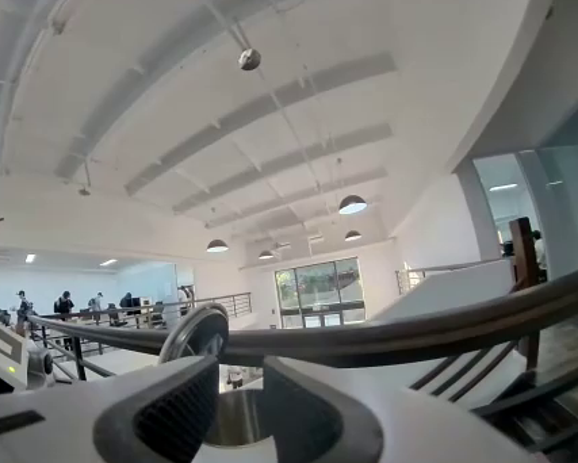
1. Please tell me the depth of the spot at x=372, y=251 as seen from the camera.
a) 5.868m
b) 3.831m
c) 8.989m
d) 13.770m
a) 5.868m
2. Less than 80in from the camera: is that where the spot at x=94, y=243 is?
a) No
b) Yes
a) No
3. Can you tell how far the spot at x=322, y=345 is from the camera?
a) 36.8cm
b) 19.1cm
a) 36.8cm
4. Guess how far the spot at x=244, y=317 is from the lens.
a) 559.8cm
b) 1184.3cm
a) 559.8cm
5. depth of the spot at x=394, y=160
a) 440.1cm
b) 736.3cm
a) 440.1cm
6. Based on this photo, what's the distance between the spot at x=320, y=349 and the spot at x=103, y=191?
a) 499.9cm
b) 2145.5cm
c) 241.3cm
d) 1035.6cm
a) 499.9cm
